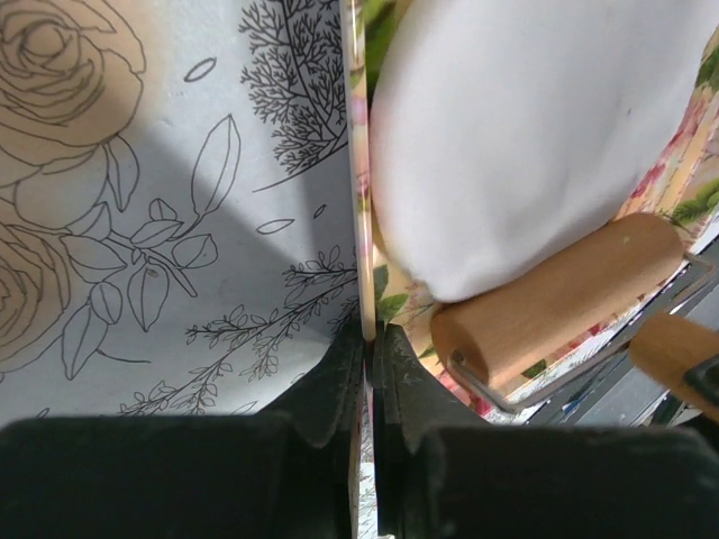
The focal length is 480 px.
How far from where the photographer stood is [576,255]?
17.3 centimetres

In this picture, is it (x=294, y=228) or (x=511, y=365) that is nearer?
(x=294, y=228)

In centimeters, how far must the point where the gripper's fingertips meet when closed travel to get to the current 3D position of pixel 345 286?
2.2

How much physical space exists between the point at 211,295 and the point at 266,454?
82 mm

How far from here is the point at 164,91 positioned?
8.0cm

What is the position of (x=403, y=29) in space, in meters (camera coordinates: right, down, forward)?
(0.009, -0.046, 0.092)

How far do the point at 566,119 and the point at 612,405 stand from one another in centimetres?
47.3

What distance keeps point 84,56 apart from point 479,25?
2.88 inches

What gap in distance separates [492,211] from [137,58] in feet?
0.32

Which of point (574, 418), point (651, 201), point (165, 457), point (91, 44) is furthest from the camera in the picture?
point (574, 418)

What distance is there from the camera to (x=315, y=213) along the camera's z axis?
4.47 inches

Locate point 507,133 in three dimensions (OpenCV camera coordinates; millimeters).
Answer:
(39, -36, 125)

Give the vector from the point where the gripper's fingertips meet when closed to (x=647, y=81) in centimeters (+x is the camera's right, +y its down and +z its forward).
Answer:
(8.8, -8.0, 0.1)

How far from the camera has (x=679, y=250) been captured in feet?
0.59

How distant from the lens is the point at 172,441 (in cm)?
3.3

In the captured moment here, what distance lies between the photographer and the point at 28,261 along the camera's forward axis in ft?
0.28

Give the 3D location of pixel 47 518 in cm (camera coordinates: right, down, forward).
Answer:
(-1.9, 1.5, 3.0)

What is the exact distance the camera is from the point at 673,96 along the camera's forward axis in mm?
162

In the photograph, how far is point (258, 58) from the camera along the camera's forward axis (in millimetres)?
85

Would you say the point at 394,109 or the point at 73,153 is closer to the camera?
the point at 73,153

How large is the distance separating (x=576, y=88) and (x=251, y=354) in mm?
115

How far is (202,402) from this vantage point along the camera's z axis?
0.13 meters

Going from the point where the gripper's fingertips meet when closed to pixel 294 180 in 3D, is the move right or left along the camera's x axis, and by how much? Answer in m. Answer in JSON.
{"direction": "left", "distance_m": 0.018}

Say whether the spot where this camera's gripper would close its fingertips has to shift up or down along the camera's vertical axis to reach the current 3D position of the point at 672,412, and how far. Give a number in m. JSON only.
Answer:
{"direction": "down", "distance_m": 0.233}

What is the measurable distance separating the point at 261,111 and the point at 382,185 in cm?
3.3

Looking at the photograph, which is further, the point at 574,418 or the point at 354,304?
the point at 574,418

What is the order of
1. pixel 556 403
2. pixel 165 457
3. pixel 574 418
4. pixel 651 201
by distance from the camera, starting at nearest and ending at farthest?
pixel 165 457 → pixel 651 201 → pixel 556 403 → pixel 574 418
